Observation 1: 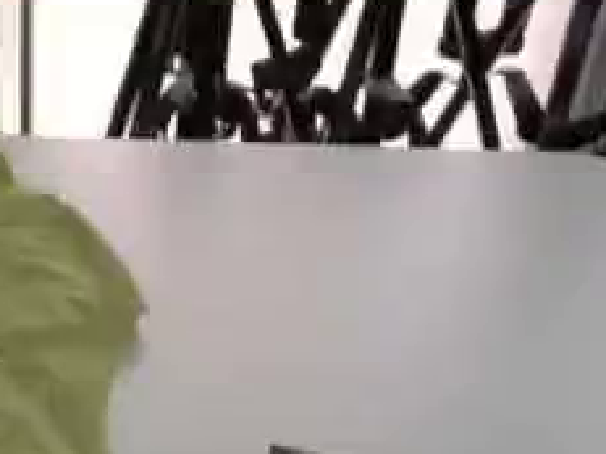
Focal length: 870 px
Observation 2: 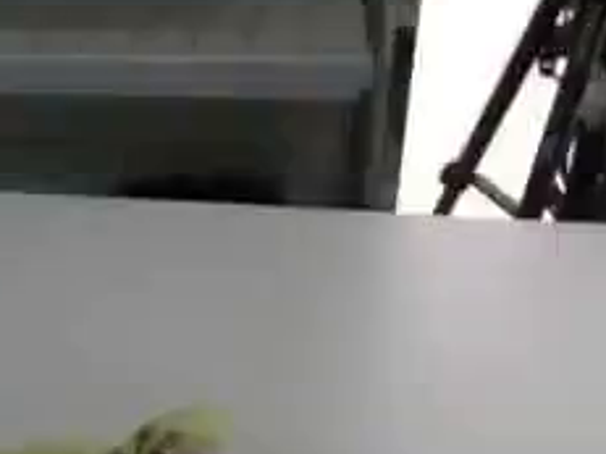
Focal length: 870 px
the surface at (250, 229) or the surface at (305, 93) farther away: the surface at (305, 93)
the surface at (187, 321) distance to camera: 30.4 cm
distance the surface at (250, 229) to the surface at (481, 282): 9.4 cm
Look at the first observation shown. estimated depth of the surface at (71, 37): 134.7 cm
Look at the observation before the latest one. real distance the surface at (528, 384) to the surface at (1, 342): 18.9 cm
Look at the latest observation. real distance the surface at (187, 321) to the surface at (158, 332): 1.2 cm
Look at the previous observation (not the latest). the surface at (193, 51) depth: 101.8 cm
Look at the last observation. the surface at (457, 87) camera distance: 127.9 cm
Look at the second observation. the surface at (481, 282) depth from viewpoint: 34.3 cm
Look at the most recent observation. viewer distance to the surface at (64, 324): 29.7 cm
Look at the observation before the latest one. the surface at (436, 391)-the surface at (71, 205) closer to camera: the surface at (436, 391)
